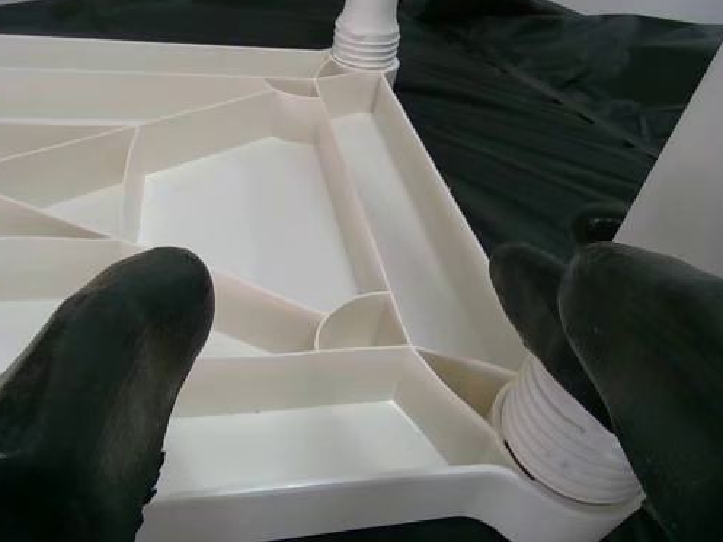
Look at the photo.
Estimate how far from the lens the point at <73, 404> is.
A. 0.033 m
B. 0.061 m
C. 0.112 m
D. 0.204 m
B. 0.061 m
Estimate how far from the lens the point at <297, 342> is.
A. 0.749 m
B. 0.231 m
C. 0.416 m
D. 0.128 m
B. 0.231 m
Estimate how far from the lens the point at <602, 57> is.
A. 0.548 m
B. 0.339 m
A. 0.548 m
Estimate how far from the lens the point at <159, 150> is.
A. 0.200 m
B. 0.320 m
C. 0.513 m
B. 0.320 m
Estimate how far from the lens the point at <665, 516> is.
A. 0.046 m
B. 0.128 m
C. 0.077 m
C. 0.077 m
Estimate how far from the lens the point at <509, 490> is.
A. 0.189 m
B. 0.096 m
A. 0.189 m
